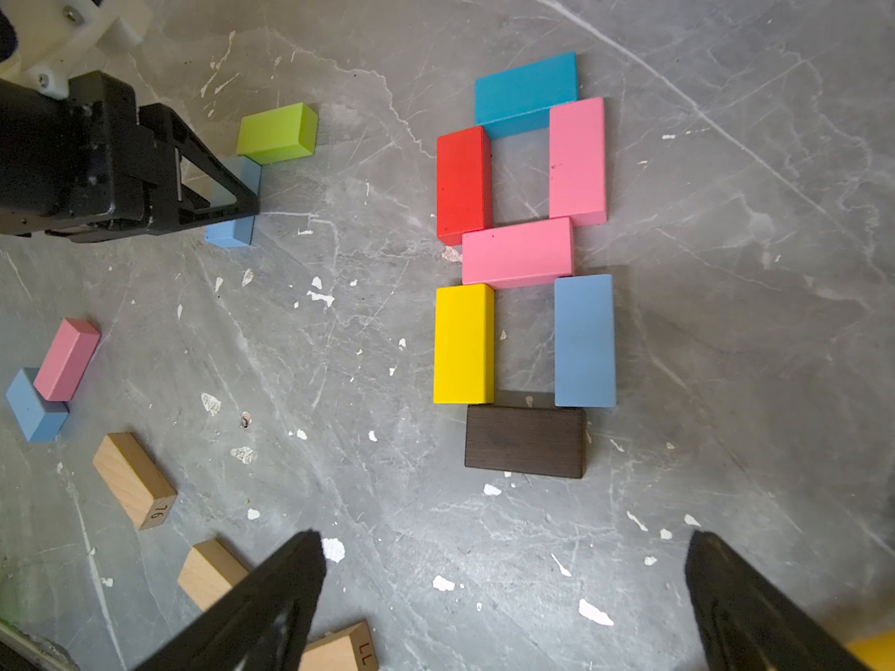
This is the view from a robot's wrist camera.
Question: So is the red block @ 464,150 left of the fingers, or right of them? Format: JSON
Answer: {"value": "left"}

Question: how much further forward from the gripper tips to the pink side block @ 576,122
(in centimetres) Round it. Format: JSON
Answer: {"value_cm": 16}

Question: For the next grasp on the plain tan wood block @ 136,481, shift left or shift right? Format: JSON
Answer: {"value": "left"}

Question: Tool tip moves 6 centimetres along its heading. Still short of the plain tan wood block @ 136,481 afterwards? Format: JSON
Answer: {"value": true}

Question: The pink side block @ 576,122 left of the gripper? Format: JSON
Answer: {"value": false}

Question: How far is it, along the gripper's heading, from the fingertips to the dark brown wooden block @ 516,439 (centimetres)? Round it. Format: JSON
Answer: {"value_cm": 8}

